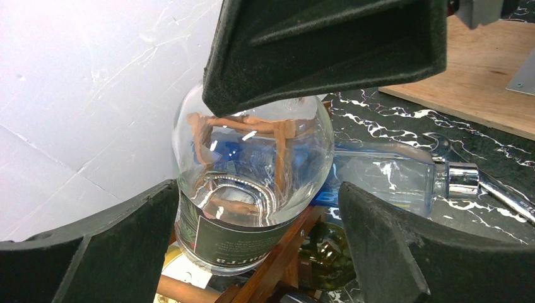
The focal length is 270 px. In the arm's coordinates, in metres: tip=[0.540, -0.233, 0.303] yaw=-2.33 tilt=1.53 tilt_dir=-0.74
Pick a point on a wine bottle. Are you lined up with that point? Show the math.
Wine bottle: pixel (252, 170)
Going straight down, the gripper lands at: (258, 186)
Gap right in the image ~ 0.008 m, after correcting for the viewing angle (in raw pixels, the point is left of the landing spot)
Gap up in the image ~ -0.007 m, after correcting for the viewing angle (in raw pixels, the point is above the landing spot)
Image right, in the arm's axes = (cos(yaw), sin(yaw)) = (cos(-2.33), sin(-2.33)) = (-0.688, -0.725)
Image up, in the arm's axes = (-sin(yaw), cos(yaw)) = (0.725, -0.688)
Move = gap right * image right + gap up * image up = 0.008 * (-0.688, -0.725) + (-0.007) * (0.725, -0.688) = (-0.011, -0.001) m
New position = tip + move = (0.540, -0.233) + (-0.011, -0.001) = (0.529, -0.234) m
Distance to move = sqrt((-0.011)**2 + (-0.001)**2) = 0.011 m
Lined up (within 0.02 m)? 0.011 < 0.02, so yes
